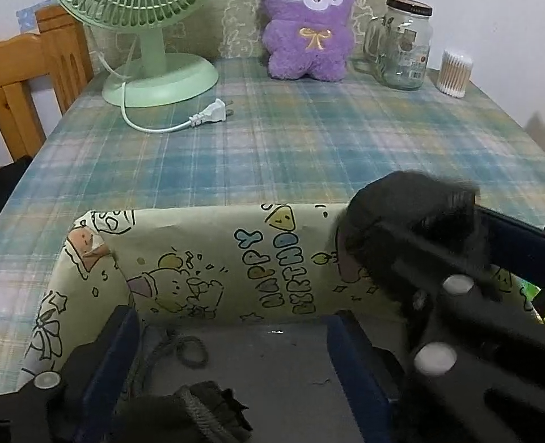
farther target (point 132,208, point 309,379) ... Point 132,208.
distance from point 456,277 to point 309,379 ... 13 centimeters.
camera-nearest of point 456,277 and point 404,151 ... Point 456,277.
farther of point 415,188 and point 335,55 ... Point 335,55.
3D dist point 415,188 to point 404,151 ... 27 centimeters.
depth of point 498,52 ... 57 centimeters.
